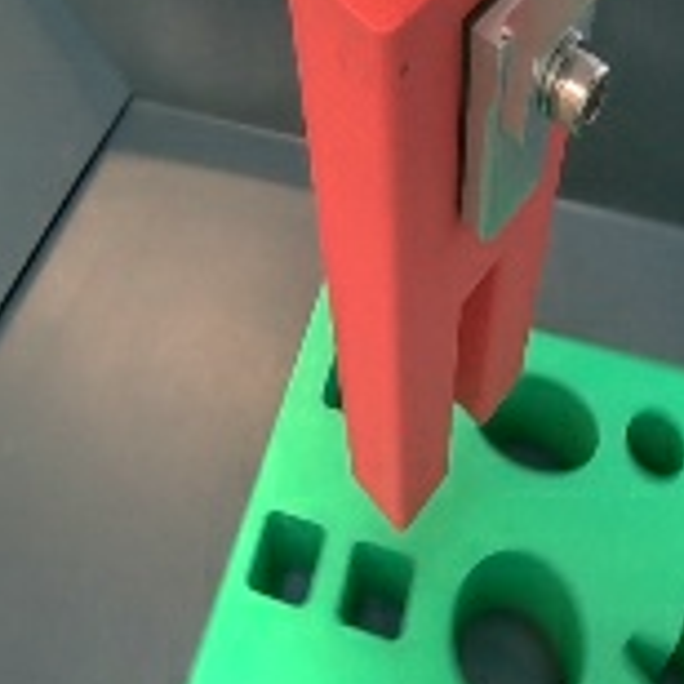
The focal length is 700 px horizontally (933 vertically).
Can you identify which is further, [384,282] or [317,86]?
[384,282]

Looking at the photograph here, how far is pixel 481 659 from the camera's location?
1.013 ft

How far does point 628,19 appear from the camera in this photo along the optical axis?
0.36 m

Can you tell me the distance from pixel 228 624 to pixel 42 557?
0.417 feet

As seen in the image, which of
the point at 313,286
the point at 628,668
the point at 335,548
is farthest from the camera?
the point at 313,286

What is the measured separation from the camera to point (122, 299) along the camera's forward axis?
42.6 centimetres

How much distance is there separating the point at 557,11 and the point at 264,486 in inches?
9.04

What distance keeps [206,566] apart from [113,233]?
18.7cm

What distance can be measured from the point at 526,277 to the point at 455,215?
0.06m

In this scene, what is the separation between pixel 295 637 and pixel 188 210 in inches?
9.65

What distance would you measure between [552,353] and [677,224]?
15.0cm

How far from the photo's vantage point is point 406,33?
96 mm

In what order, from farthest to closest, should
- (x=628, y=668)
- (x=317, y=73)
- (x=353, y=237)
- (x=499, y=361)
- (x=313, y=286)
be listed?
(x=313, y=286), (x=628, y=668), (x=499, y=361), (x=353, y=237), (x=317, y=73)

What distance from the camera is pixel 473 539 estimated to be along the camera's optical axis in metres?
0.28

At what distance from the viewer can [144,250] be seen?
0.44m

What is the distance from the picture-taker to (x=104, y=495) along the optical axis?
0.37 metres

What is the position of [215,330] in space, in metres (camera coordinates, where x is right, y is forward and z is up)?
(-0.072, 0.409, 0.005)

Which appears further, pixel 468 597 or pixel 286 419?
pixel 286 419

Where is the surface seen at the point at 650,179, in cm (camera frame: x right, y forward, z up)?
(18.6, 39.9, 7.3)

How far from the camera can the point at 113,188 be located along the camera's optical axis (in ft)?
1.54

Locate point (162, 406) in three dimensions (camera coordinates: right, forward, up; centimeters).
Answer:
(-9.7, 38.9, -2.6)

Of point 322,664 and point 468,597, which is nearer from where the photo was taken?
point 322,664

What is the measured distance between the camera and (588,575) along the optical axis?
0.27m
